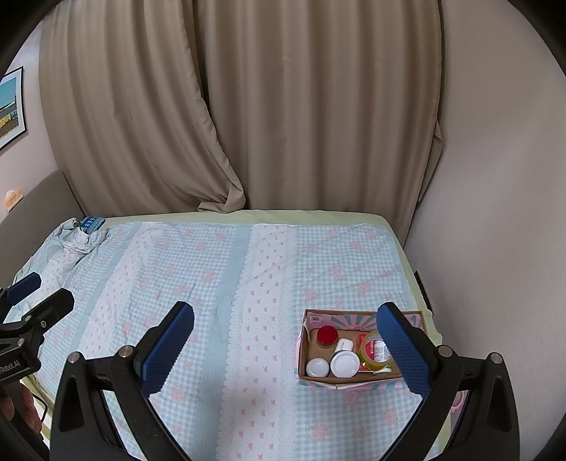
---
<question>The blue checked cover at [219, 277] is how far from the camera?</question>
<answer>The blue checked cover at [219, 277] lies at roughly 71.1 cm from the camera.</answer>
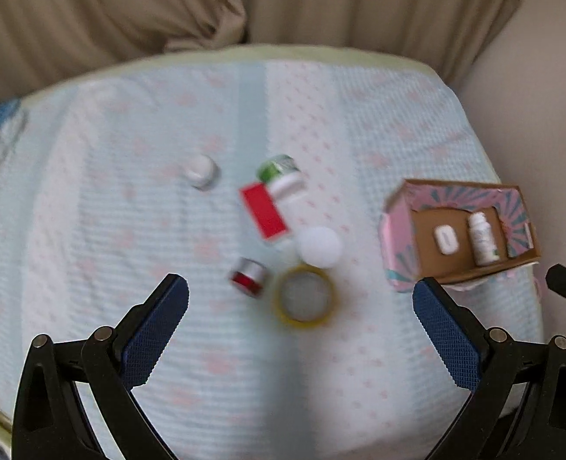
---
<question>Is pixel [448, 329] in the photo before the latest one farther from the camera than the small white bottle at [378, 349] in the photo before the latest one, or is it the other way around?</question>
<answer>Measured from the camera, the farther of pixel [448, 329] in the photo before the latest one and the small white bottle at [378, 349] in the photo before the latest one is pixel [448, 329] in the photo before the latest one.</answer>
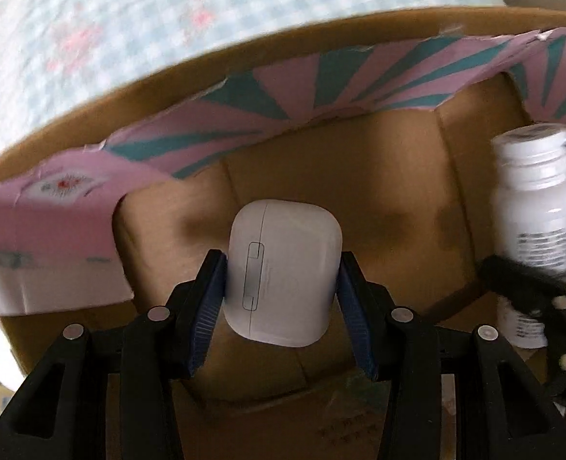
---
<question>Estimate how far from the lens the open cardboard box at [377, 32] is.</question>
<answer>The picture puts the open cardboard box at [377, 32] at a depth of 6.6 cm.</answer>
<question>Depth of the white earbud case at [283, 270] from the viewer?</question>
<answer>The distance from the camera to the white earbud case at [283, 270] comes out to 10.6 cm.</answer>
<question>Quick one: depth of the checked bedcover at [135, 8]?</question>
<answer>The camera is separated from the checked bedcover at [135, 8] by 13.8 cm.</answer>
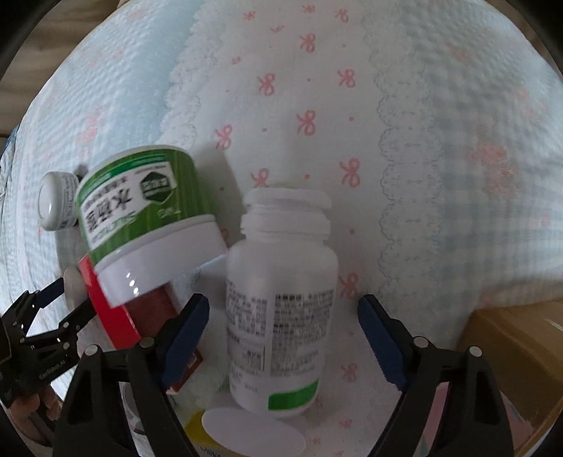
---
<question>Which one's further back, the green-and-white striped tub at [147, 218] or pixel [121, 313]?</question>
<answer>Of the two, the green-and-white striped tub at [147, 218] and pixel [121, 313], the farther is pixel [121, 313].</answer>
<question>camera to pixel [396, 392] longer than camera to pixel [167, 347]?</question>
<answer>Yep.</answer>
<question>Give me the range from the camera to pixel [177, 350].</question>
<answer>From the lens, pixel [177, 350] is about 6.8 cm away.</answer>
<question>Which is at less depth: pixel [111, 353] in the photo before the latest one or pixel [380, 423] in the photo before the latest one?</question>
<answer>Checking pixel [111, 353] in the photo before the latest one against pixel [380, 423] in the photo before the latest one, the one with less depth is pixel [111, 353] in the photo before the latest one.</answer>
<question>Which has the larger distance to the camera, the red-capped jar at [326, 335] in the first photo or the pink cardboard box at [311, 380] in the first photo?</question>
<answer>Of the red-capped jar at [326, 335] in the first photo and the pink cardboard box at [311, 380] in the first photo, the one with the larger depth is the red-capped jar.</answer>
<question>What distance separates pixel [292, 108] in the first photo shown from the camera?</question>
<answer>The depth of pixel [292, 108] in the first photo shown is 72.7 cm.</answer>
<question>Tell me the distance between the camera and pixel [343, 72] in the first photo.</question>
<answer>The estimated depth of pixel [343, 72] in the first photo from the camera is 61.1 cm.</answer>
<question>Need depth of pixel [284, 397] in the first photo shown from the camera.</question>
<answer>Measured from the camera, pixel [284, 397] in the first photo shown is 43.1 cm away.</answer>
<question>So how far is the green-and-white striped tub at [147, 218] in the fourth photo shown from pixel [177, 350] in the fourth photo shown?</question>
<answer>Going straight from the green-and-white striped tub at [147, 218] in the fourth photo shown to pixel [177, 350] in the fourth photo shown covers 5.0 cm.</answer>
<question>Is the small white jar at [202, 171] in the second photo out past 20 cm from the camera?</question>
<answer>Yep.</answer>
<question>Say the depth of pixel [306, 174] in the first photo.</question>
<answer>The estimated depth of pixel [306, 174] in the first photo from the camera is 90.7 cm.</answer>
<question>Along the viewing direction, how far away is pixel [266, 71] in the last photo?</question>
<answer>Seen from the camera, pixel [266, 71] in the last photo lies at a depth of 9.0 cm.</answer>
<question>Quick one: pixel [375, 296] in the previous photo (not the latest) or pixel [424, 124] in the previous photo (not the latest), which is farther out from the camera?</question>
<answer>Of pixel [424, 124] in the previous photo (not the latest) and pixel [375, 296] in the previous photo (not the latest), the more distant from the viewpoint is pixel [424, 124] in the previous photo (not the latest).</answer>
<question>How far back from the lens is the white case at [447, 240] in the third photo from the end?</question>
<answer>The camera sees the white case at [447, 240] in the third photo from the end at a depth of 44.9 cm.</answer>
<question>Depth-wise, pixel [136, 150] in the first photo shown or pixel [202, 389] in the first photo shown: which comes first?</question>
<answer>Between pixel [136, 150] in the first photo shown and pixel [202, 389] in the first photo shown, the one closer to the camera is pixel [202, 389] in the first photo shown.</answer>
